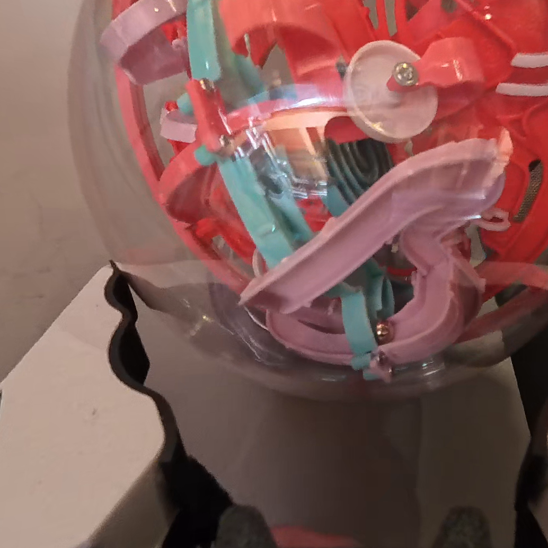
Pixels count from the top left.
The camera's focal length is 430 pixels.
- Depth of the point at (x=174, y=50) from the viewer, in inches?
- The depth is 3.8 inches.
- Next: the point at (x=450, y=410) or the point at (x=114, y=298), which is closer to the camera?
- The point at (x=114, y=298) sits closer.
- I'd like the distance from the camera to the point at (x=363, y=315). Answer in inches.
- It's roughly 3.6 inches from the lens.
- Please verify whether the lens is less than 20 inches from the point at (x=353, y=404).
- Yes
